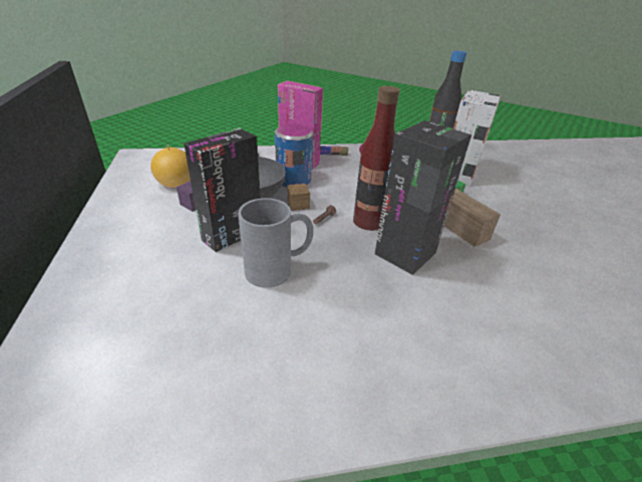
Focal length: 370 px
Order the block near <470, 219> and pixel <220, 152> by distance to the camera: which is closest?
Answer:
pixel <220, 152>
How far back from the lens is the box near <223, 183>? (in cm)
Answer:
53.5
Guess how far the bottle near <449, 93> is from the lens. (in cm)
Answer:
82.6
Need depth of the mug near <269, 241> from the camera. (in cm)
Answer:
48.2
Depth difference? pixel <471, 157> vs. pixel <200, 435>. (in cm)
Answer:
40.5
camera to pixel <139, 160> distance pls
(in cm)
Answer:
82.9
